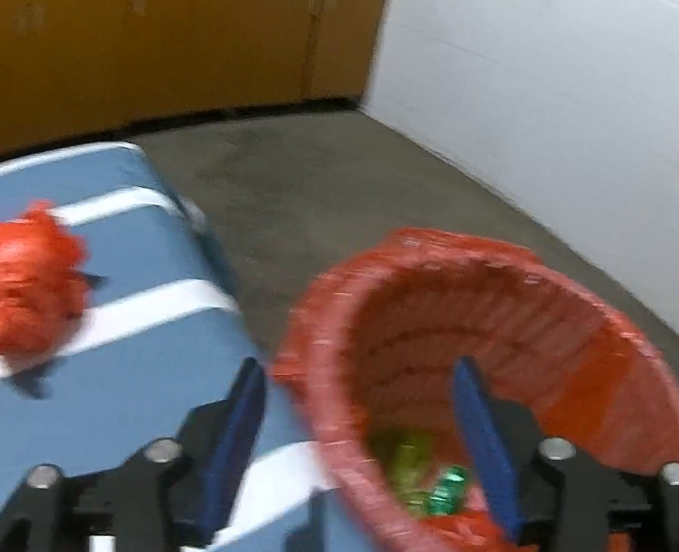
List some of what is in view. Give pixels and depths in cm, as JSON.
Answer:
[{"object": "striped cloth", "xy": [196, 296], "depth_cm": 25.7}]

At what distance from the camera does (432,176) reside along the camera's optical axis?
1.630m

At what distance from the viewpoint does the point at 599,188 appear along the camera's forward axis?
4.042 feet

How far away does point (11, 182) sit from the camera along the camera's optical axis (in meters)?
0.317

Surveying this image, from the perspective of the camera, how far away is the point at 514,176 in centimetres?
150.7

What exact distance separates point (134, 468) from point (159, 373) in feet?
0.509

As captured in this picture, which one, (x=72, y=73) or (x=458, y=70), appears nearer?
(x=72, y=73)

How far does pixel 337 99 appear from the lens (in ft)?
6.748

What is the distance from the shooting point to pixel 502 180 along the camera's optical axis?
1.559 meters

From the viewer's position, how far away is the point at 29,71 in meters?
1.075

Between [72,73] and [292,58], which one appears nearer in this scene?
[72,73]

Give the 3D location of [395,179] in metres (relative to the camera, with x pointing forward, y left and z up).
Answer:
(1.554, -0.207, 0.356)

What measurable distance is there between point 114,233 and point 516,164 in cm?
150.5

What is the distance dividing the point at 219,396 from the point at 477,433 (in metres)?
0.150

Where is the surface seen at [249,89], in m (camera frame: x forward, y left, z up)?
(1.665, 0.386, 0.781)

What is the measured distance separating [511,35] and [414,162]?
0.660 metres

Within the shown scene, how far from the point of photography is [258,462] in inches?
7.11

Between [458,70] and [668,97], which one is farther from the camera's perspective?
[458,70]
